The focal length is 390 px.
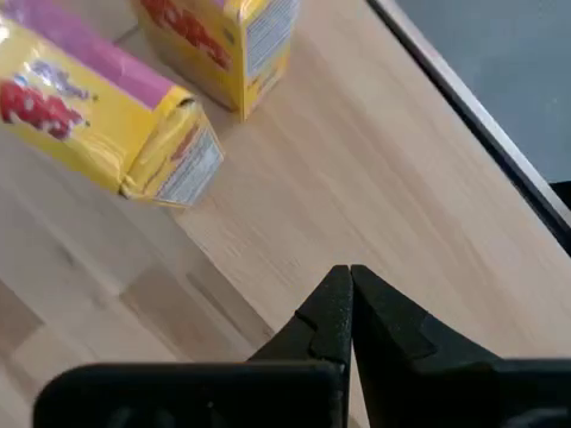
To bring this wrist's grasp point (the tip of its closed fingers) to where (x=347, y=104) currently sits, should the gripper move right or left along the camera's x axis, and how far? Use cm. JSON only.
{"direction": "right", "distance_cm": 2.4}

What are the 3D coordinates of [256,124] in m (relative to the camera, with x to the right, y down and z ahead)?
(-0.018, -0.059, 0.255)

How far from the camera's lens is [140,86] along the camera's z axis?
0.128 metres

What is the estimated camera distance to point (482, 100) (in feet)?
3.946

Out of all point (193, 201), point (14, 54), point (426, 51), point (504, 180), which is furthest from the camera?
point (426, 51)

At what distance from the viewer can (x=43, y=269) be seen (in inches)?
11.07

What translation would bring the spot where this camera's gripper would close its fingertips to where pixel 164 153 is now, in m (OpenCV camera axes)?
(-0.060, -0.040, 0.027)

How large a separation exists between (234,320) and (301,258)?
7.9 cm

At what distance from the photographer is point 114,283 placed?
0.934 ft

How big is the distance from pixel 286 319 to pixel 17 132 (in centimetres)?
17.6

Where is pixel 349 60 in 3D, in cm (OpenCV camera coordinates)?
(4.4, -10.6, 26.2)

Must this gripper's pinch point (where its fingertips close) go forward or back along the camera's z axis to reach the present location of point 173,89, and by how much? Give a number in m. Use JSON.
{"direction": "forward", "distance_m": 0.023}

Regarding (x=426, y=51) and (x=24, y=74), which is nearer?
(x=24, y=74)

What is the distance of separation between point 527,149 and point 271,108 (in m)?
1.254

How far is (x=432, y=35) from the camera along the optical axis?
1201 mm

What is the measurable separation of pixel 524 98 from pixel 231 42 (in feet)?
4.510

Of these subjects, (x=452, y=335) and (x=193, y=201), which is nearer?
(x=452, y=335)

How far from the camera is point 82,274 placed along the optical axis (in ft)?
0.929

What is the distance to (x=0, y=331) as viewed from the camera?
27.6 cm

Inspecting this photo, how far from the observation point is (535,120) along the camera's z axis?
121.6cm

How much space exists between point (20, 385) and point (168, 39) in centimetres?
25.0

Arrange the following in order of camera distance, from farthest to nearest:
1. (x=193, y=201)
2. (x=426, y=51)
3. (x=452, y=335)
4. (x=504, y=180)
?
(x=426, y=51) → (x=504, y=180) → (x=193, y=201) → (x=452, y=335)

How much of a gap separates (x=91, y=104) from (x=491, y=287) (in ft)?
0.863

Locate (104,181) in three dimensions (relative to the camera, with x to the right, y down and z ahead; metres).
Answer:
(-0.057, -0.010, 0.127)

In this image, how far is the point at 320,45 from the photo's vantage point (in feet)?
0.858

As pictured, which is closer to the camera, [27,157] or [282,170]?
[282,170]

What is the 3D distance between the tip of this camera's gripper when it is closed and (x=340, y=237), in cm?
14.8
